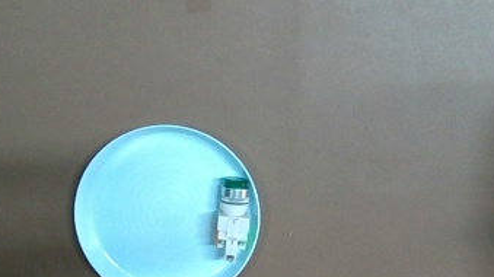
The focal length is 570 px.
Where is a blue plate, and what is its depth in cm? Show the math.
Position in the image: (146, 200)
Edges: (75, 215), (260, 215)
Size in pixels = 260 - 75 = 185 px
Physical size ≈ 18.5 cm
Depth = focal length × physical size / size in pixels = 570 × 18.5 / 185 = 57.0 cm
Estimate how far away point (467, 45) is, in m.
0.544
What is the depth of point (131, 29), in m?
0.542
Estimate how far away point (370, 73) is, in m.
0.550
